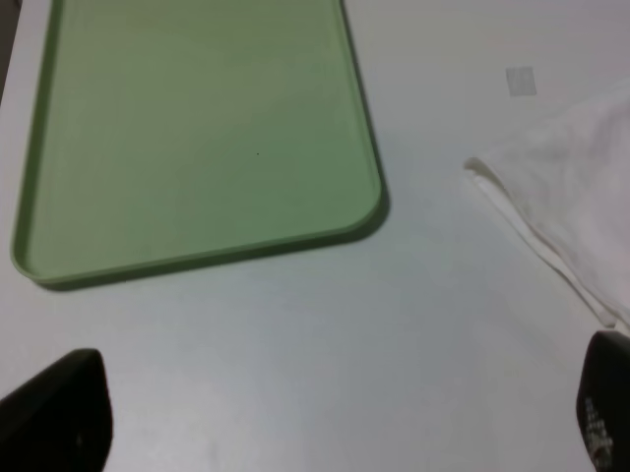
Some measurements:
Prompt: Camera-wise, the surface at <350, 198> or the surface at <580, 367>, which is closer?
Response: Closer: the surface at <580, 367>

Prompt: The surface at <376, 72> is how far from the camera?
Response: Roughly 0.469 m.

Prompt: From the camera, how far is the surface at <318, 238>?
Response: The surface at <318, 238> sits about 0.404 m away.

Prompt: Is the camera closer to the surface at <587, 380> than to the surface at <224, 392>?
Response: Yes.

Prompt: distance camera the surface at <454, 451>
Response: The camera is 0.331 m from the surface at <454, 451>.

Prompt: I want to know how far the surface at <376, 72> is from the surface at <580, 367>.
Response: It comes to 0.261 m.

